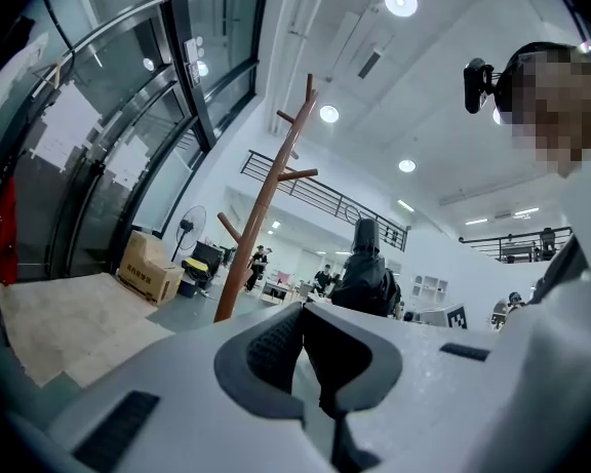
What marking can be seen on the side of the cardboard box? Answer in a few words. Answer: Dark printed characters
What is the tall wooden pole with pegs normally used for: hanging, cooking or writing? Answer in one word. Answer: Hanging
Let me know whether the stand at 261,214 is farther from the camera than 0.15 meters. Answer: yes
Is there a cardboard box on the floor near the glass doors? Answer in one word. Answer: Yes
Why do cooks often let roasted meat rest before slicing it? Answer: Resting helps the meat hold on to its juices when it is cut.
